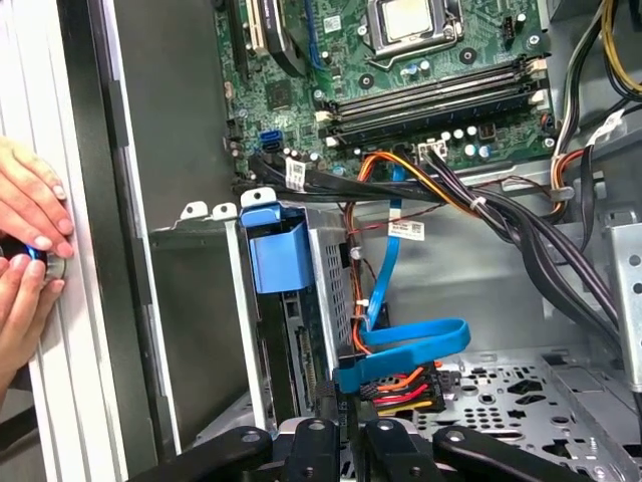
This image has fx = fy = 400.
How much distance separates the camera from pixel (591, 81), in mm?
approximately 273 millimeters

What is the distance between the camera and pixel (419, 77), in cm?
approximately 29.6 centimeters

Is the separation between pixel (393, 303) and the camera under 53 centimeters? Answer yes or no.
yes

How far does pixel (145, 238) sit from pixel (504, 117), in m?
approximately 0.250 meters

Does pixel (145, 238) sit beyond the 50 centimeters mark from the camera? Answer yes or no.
no

